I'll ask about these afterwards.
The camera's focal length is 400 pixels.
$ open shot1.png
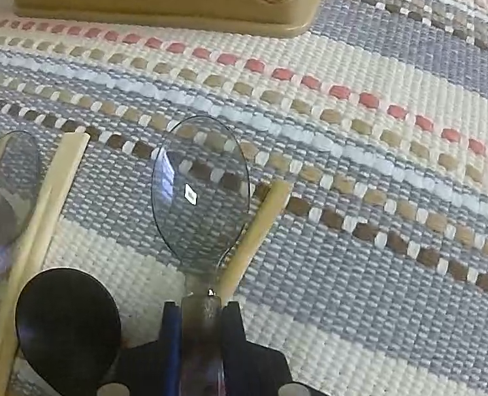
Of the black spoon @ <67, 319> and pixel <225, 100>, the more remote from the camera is pixel <225, 100>.
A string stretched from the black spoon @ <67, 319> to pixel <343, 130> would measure 12.5cm.
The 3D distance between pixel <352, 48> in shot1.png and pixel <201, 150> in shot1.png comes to 8.9cm.
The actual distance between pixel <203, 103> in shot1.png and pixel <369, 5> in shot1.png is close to 10.7cm.
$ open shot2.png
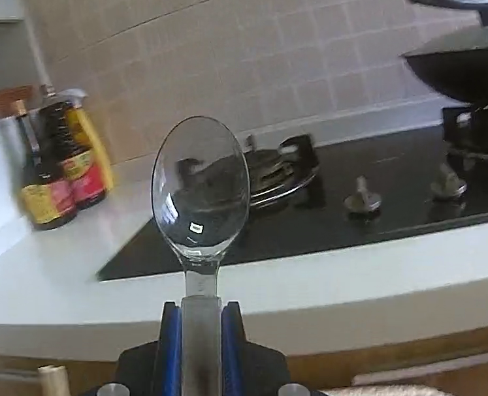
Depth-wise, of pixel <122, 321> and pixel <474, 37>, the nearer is pixel <122, 321>.
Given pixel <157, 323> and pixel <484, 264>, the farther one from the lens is pixel <157, 323>.
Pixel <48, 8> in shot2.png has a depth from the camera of 85.4cm.
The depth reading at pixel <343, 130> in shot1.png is 15.8cm.
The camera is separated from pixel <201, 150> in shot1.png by 15.7cm.
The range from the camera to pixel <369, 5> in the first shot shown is 18.9cm.
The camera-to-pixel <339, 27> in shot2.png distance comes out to 77.1cm.
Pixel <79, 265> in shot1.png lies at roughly 14.1cm from the camera.
